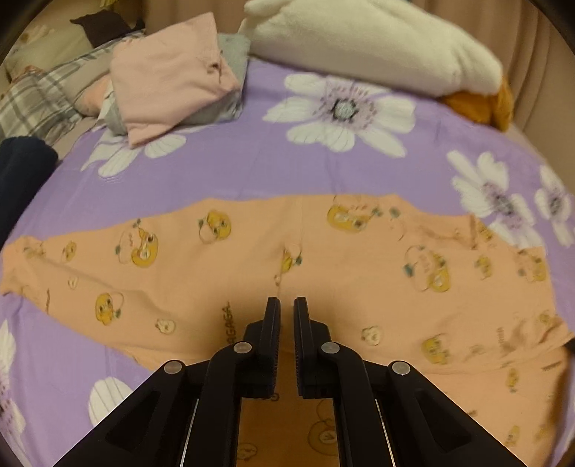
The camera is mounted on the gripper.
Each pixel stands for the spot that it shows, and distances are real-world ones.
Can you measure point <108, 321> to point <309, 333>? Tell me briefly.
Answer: ~5.1 in
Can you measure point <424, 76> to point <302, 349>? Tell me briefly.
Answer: ~16.6 in
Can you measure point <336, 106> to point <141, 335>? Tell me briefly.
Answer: ~15.1 in
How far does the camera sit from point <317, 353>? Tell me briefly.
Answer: Estimated at 2.7 in.
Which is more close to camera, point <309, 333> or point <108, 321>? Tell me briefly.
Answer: Point <309, 333> is closer to the camera.
